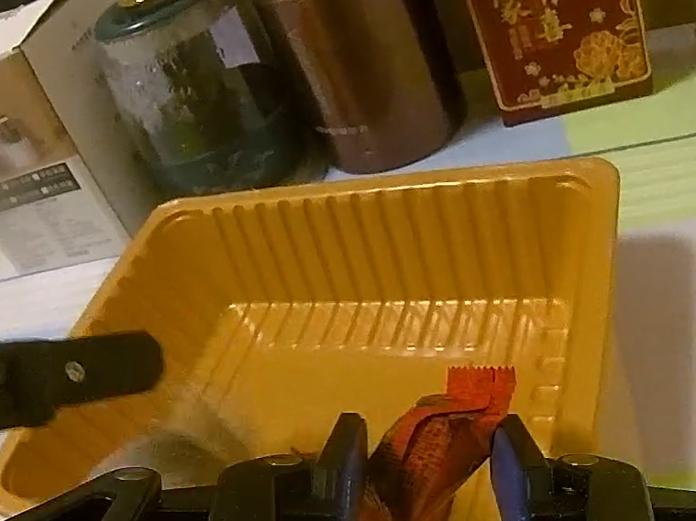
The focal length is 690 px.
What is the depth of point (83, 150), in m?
0.430
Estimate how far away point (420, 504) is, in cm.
13.0
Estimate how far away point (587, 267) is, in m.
0.262
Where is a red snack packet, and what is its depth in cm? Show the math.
Pixel: (437, 444)
Opposite edges: (391, 428), (473, 472)
Size in the image = √((473 - 391)² + (472 - 428)²) = 93 px
Actual size ≈ 1.9 cm
Distance = focal length · actual size / size in the image = 690 · 1.9 / 93 = 14.1 cm
